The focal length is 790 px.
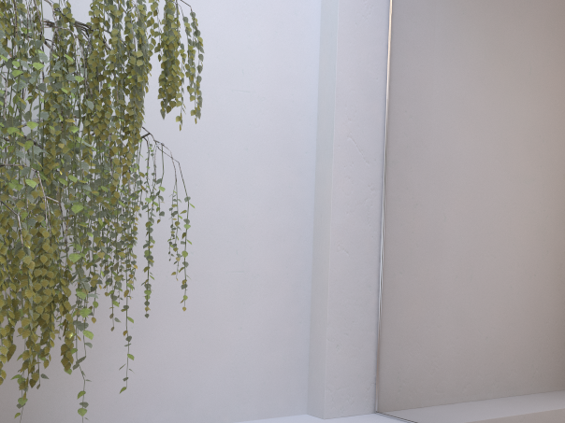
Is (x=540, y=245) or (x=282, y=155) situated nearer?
(x=540, y=245)

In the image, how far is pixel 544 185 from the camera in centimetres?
312

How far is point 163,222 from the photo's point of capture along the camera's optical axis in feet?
13.2

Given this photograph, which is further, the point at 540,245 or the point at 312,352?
the point at 312,352

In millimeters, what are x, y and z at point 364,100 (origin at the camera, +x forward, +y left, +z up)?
(4252, -396, 578)

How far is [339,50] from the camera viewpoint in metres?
4.21

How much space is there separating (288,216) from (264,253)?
228mm

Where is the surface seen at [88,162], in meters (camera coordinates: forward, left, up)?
(2.79, 0.56, 0.14)

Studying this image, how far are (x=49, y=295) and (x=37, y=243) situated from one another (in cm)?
13

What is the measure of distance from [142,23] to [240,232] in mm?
1568

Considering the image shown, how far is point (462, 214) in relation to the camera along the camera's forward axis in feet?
11.9

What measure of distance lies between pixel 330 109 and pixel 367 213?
1.82 ft

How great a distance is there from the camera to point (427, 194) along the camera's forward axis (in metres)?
3.89

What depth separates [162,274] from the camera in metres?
4.00

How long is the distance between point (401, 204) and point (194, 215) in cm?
97

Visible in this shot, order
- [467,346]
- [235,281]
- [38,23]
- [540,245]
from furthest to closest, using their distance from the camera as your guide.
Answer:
[235,281] → [467,346] → [540,245] → [38,23]

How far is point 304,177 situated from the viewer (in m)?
4.31

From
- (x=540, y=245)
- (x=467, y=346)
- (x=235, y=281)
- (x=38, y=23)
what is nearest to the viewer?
(x=38, y=23)

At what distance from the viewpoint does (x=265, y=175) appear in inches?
166

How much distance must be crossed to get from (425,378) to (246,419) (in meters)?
0.91

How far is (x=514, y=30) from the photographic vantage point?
337 centimetres

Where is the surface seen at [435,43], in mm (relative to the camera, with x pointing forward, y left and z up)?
(3923, -700, 828)

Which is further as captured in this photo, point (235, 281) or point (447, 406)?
point (235, 281)
